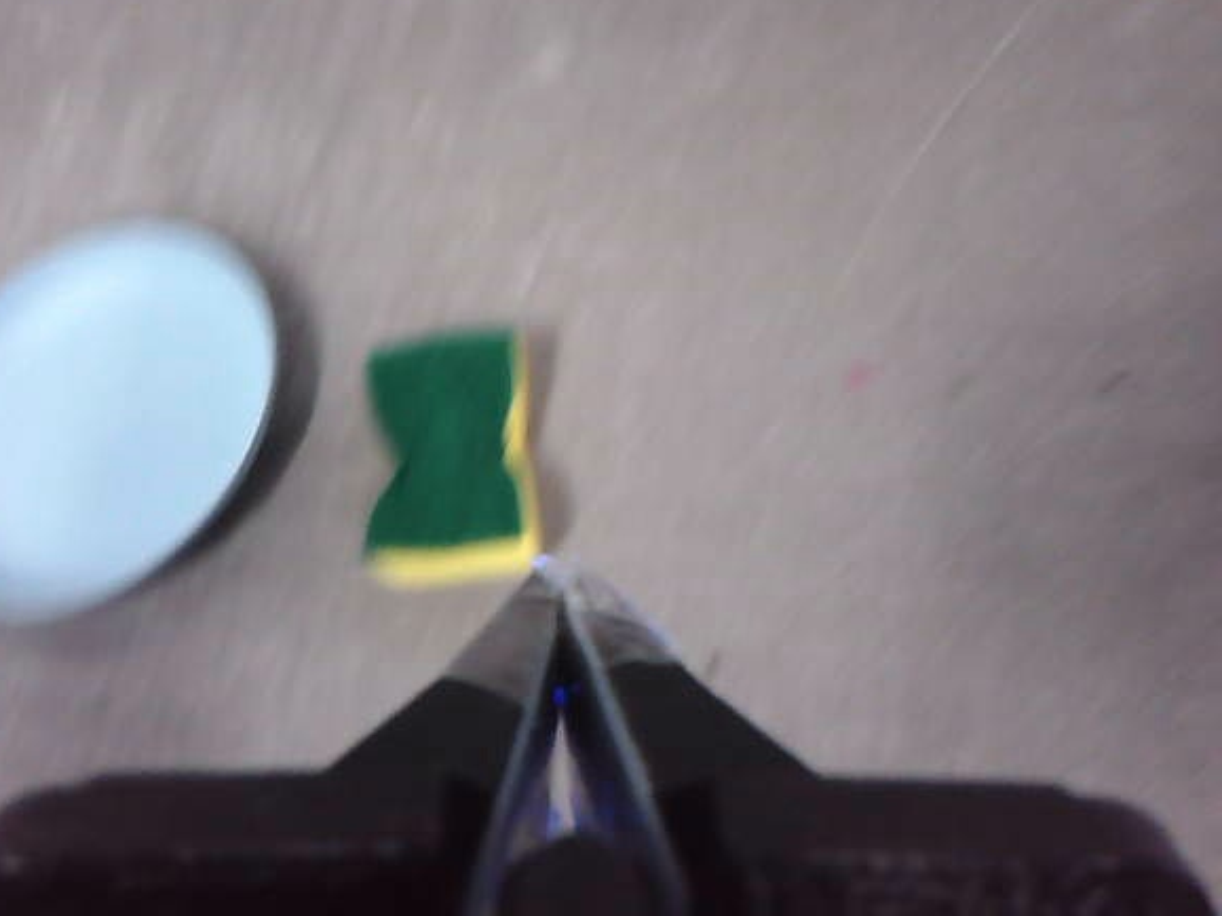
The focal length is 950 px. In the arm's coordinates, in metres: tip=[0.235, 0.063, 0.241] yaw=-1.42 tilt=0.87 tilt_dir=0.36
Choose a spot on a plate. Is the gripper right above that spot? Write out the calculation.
Plate: at (85, 410)
Spot straight below the gripper: (707, 777)
Gap right in the image ≈ -0.294 m
Gap up in the image ≈ 0.172 m
Image right, in the arm's axes = (cos(yaw), sin(yaw)) = (cos(-1.42), sin(-1.42)) = (0.150, -0.989)
Image up, in the arm's axes = (-sin(yaw), cos(yaw)) = (0.989, 0.150)
Move = gap right · image right + gap up · image up = -0.294 · (0.150, -0.989) + 0.172 · (0.989, 0.150) = (0.126, 0.317) m
New position = tip + move = (0.235, 0.063) + (0.126, 0.317) = (0.361, 0.380) m
Length of the move = √(0.126² + 0.317²) = 0.341 m
Lined up (within 0.02 m)? 0.341 ≥ 0.02, so no
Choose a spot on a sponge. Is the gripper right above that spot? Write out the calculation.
Sponge: at (450, 452)
Spot straight below the gripper: (707, 777)
Gap right in the image ≈ -0.091 m
Gap up in the image ≈ 0.118 m
Image right, in the arm's axes = (cos(yaw), sin(yaw)) = (cos(-1.42), sin(-1.42)) = (0.150, -0.989)
Image up, in the arm's axes = (-sin(yaw), cos(yaw)) = (0.989, 0.150)
Move = gap right · image right + gap up · image up = -0.091 · (0.150, -0.989) + 0.118 · (0.989, 0.150) = (0.103, 0.108) m
New position = tip + move = (0.235, 0.063) + (0.103, 0.108) = (0.338, 0.171) m
Length of the move = √(0.103² + 0.108²) = 0.149 m
Lined up (within 0.02 m)? 0.149 ≥ 0.02, so no
